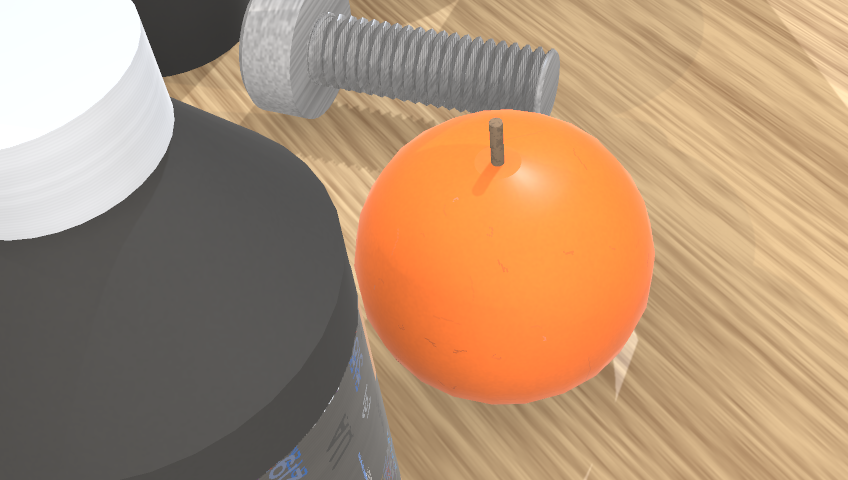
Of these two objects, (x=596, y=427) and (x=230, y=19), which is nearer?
(x=596, y=427)

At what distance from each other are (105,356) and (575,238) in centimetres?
9.5

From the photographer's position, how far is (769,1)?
0.30 m

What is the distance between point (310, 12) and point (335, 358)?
0.485ft

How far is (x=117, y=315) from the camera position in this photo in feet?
0.38

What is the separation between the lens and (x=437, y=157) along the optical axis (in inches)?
7.74

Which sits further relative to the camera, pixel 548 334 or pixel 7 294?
pixel 548 334

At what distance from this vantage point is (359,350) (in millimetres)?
149

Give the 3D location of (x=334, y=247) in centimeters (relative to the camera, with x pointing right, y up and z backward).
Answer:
(-1.2, -0.1, -13.8)

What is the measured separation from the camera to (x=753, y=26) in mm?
294

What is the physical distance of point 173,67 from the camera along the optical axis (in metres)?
0.30

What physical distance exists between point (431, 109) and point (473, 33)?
3.4 centimetres

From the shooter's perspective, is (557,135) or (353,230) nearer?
(557,135)

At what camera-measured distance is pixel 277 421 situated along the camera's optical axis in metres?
0.13

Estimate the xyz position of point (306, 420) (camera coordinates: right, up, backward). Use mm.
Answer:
(-15, -24, -135)

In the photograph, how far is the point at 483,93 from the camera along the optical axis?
258 millimetres

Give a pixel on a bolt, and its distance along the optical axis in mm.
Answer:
(382, 62), 261 mm
